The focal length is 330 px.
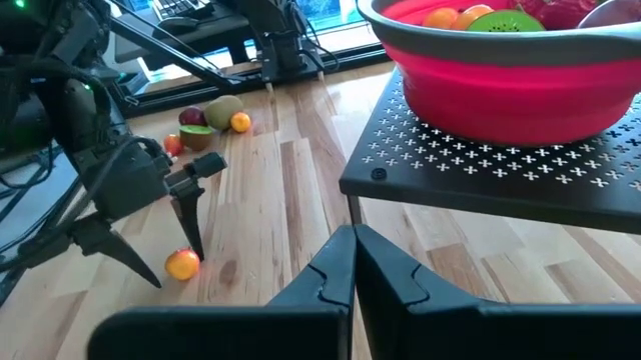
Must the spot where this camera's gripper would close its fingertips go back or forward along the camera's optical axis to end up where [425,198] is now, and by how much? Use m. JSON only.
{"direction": "forward", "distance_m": 0.083}

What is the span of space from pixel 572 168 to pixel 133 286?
393mm

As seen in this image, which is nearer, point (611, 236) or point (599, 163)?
point (599, 163)

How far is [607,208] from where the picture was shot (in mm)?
158

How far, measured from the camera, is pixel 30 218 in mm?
454

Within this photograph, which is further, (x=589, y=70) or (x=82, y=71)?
(x=82, y=71)

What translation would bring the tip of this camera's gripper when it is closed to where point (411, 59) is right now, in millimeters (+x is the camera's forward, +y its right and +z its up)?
(66, 35, 84)

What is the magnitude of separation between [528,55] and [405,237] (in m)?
0.226

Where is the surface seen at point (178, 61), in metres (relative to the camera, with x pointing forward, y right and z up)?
(0.625, -0.287, 0.230)

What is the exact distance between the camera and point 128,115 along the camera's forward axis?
2.168 ft

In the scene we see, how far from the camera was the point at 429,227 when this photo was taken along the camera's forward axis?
0.336 meters

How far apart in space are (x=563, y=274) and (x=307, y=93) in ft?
1.597

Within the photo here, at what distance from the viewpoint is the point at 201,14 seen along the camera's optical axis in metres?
0.928

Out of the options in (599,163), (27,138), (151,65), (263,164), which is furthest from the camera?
(151,65)

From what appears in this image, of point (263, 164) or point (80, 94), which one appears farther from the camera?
point (263, 164)

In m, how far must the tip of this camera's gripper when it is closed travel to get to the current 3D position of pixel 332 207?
0.273

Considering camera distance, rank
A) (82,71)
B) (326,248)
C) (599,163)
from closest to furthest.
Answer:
1. (326,248)
2. (599,163)
3. (82,71)

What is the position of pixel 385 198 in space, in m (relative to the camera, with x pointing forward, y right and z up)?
(0.203, 0.036, -0.012)

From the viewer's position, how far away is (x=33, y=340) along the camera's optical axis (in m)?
0.307

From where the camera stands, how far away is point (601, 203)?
0.530 feet

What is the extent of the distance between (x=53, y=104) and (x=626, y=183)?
39.2 cm

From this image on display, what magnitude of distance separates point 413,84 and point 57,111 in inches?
10.96

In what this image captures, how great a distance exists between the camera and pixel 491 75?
0.151 metres

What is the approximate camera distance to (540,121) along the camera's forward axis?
0.566ft

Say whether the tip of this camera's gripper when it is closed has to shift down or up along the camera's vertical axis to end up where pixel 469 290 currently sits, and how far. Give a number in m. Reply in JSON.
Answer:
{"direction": "down", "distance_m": 0.077}

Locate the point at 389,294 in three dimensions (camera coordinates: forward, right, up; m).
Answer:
(0.066, 0.013, -0.024)

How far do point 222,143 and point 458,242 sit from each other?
1.269 feet
